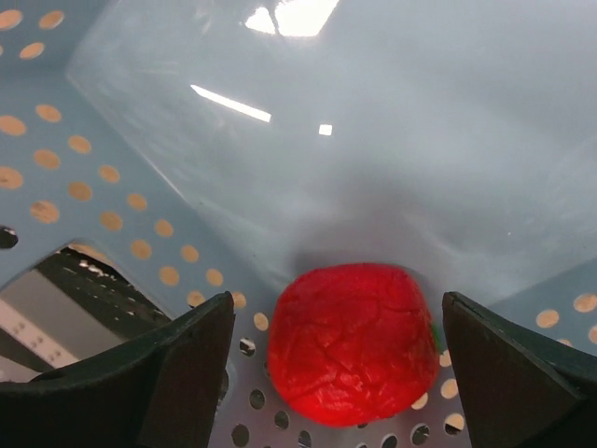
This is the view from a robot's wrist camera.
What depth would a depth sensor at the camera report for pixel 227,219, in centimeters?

19.3

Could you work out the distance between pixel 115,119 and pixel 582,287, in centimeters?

20.8

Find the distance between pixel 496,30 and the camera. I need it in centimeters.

12.6

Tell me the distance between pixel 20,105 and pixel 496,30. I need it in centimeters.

16.9

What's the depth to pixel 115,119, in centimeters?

18.6

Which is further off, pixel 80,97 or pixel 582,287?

pixel 80,97

